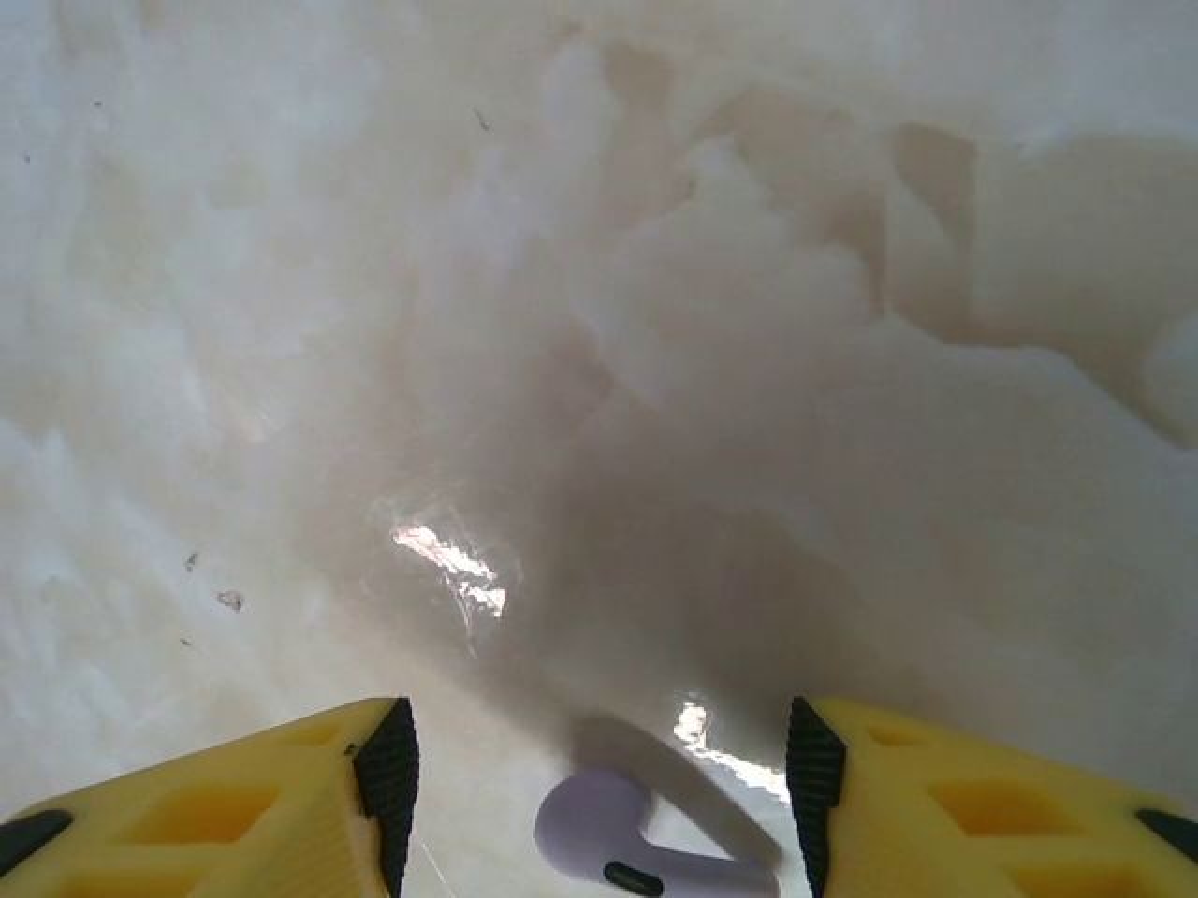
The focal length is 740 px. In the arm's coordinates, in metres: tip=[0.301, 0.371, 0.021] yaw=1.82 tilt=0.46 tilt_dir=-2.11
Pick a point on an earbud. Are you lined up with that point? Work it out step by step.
Earbud: pixel (592, 818)
Spot straight below the gripper: (627, 700)
Offset right in the picture ≈ -0.004 m
Offset up in the picture ≈ -0.016 m
Picture right, in the arm's axes = (cos(yaw), sin(yaw)) = (cos(1.82), sin(1.82)) = (-0.247, 0.969)
Picture up, in the arm's axes = (-sin(yaw), cos(yaw)) = (-0.969, -0.247)
Move = offset right × picture right + offset up × picture up = -0.004 × (-0.247, 0.969) + (-0.016) × (-0.969, -0.247) = (0.016, 0.000) m
New position = tip + move = (0.301, 0.371) + (0.016, 0.000) = (0.317, 0.371) m
Distance to move = √(0.016² + 0.000²) = 0.016 m
Lined up (within 0.02 m)? 0.016 < 0.02, so yes
